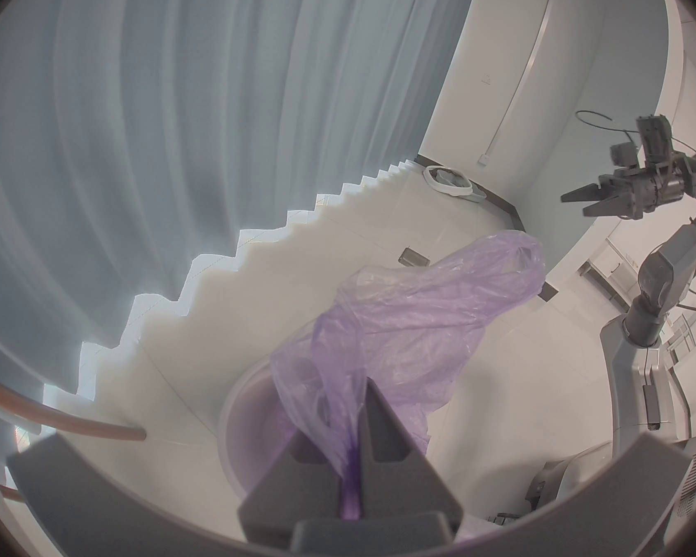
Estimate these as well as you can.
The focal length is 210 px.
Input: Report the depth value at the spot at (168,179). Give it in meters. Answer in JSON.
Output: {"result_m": 0.359}
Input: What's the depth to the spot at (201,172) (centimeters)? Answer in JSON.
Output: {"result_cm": 40.2}
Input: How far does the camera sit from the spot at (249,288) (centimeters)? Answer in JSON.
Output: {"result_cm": 58.7}
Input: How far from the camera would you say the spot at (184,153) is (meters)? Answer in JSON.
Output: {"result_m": 0.357}
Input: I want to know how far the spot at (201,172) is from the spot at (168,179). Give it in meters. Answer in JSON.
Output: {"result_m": 0.080}
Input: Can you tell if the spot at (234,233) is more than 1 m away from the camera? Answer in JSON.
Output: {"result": false}
